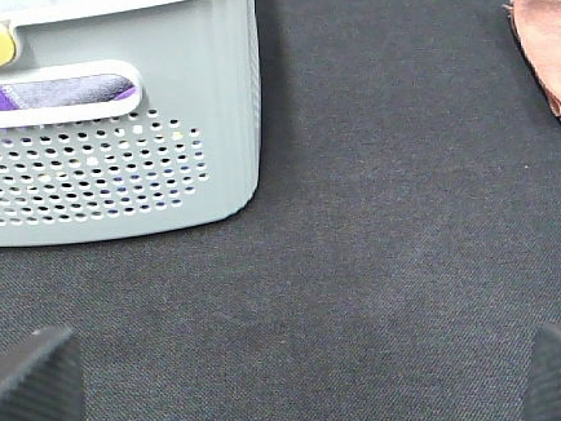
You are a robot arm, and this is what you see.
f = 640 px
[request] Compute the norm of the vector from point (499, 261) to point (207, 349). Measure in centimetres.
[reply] 18.4 centimetres
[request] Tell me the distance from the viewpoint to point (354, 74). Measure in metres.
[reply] 0.505 metres
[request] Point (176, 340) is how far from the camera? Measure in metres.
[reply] 0.368 metres
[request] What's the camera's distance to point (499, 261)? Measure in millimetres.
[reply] 389 millimetres
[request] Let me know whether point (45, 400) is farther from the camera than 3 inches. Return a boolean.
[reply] true
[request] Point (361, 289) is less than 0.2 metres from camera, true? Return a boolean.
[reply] false
